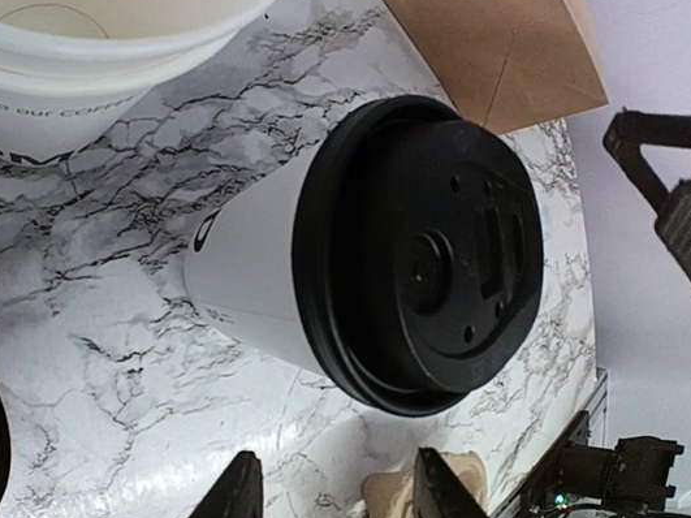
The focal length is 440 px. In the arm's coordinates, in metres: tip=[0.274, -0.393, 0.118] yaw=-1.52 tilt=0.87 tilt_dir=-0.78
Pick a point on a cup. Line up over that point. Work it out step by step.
Cup: at (379, 263)
Spot straight below the gripper: (172, 387)
Offset right in the picture ≈ 0.000 m
Offset up in the picture ≈ 0.048 m
Picture right, in the arm's axes = (cos(yaw), sin(yaw)) = (cos(-1.52), sin(-1.52)) = (0.051, -0.999)
Picture up, in the arm's axes = (-sin(yaw), cos(yaw)) = (0.999, 0.051)
Move = offset right × picture right + offset up × picture up = 0.000 × (0.051, -0.999) + 0.048 × (0.999, 0.051) = (0.048, 0.002) m
Goal = tip + move = (0.274, -0.393) + (0.048, 0.002) = (0.322, -0.391) m
Length of the move = √(0.048² + 0.002²) = 0.048 m
Lined up already (within 0.02 m)? 0.048 ≥ 0.02, so no
